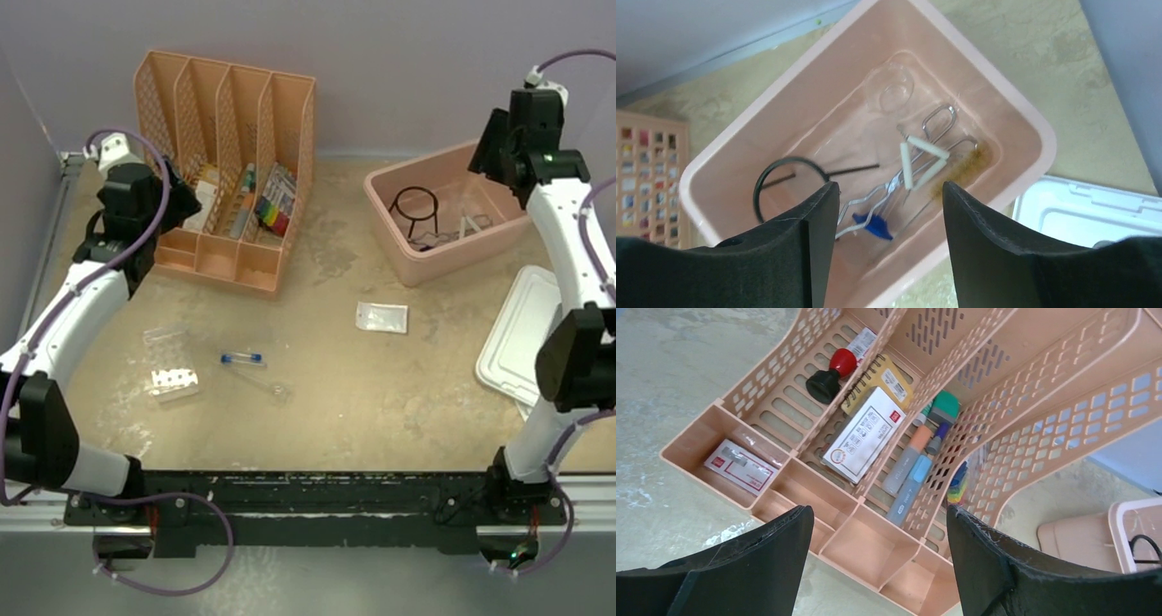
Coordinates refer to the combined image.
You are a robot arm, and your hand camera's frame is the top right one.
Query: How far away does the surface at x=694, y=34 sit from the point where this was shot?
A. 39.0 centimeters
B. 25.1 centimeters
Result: A
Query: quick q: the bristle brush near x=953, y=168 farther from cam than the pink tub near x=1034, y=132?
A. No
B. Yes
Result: B
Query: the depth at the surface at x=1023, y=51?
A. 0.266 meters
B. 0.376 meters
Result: B
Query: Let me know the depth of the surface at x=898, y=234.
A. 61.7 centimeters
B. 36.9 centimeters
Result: B
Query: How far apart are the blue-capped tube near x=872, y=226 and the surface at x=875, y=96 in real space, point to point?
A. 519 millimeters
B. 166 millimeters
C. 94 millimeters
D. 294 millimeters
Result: B
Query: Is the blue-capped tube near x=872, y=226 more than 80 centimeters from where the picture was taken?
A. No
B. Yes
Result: A
